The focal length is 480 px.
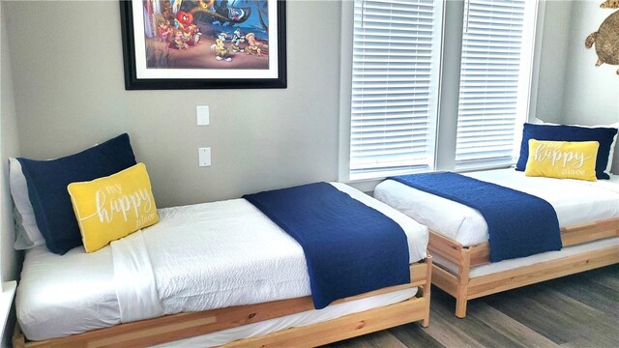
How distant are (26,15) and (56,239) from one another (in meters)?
1.12

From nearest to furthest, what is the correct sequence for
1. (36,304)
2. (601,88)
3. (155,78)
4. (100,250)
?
(36,304) < (100,250) < (155,78) < (601,88)

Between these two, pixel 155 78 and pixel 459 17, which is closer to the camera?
pixel 155 78

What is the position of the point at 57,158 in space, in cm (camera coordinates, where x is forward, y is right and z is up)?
(250, -131, 8)

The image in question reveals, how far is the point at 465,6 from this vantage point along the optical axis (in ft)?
11.3

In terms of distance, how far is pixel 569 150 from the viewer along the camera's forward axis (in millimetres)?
3420

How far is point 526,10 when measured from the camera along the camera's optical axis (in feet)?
12.3

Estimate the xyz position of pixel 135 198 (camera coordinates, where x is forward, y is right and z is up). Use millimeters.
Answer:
(2332, -842, -120)

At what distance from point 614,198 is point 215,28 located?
2706 mm

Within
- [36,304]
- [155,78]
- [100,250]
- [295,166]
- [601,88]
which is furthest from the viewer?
[601,88]

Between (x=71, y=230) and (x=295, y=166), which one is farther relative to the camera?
(x=295, y=166)

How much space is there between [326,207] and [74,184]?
48.9 inches

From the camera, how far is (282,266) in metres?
2.09

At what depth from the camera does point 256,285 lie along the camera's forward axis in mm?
2047

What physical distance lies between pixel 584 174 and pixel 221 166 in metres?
2.50

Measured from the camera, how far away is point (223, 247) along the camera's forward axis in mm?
2145

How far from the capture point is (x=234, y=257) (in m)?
2.06

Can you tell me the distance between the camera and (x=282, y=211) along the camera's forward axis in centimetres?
258

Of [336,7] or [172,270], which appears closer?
[172,270]

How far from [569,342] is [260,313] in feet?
5.22

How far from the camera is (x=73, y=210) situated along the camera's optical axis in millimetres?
2145

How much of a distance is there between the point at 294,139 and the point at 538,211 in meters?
1.51

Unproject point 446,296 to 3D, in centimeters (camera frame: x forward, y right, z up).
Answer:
(293, 84, -75)
